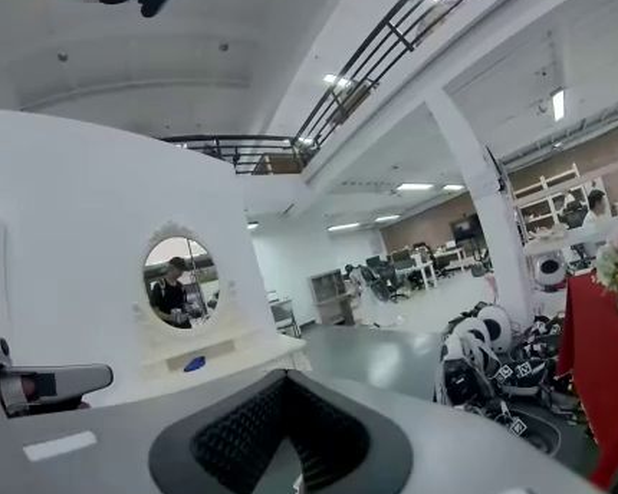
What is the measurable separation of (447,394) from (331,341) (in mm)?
2428

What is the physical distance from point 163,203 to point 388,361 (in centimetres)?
245.9

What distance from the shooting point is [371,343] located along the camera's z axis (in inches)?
106.53

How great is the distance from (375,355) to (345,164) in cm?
245.4

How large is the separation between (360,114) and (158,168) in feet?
7.365

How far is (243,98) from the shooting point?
420.8 cm

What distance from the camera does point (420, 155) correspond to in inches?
132.97

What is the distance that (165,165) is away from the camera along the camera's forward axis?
4.078 feet

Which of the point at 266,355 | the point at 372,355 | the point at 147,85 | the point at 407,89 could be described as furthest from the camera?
the point at 147,85

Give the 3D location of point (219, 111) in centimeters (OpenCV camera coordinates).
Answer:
(-201.1, -319.4, 435.9)

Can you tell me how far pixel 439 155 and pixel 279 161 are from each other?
2822mm

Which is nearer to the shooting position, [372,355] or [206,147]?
[372,355]

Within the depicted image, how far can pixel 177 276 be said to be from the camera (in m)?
1.110

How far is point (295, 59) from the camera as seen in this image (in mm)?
3147

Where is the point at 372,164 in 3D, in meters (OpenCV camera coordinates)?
(1.018, -1.305, 3.306)

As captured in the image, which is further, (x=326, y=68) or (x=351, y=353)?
(x=326, y=68)

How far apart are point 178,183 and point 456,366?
81.01 inches

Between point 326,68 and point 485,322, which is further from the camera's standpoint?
point 326,68

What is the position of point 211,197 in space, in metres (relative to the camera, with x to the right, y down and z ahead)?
(-0.647, -0.341, 1.359)

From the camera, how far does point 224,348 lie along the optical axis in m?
1.076

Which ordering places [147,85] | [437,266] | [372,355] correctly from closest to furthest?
[372,355]
[147,85]
[437,266]

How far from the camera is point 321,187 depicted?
342.1 centimetres

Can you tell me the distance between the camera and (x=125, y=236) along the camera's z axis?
0.981 m
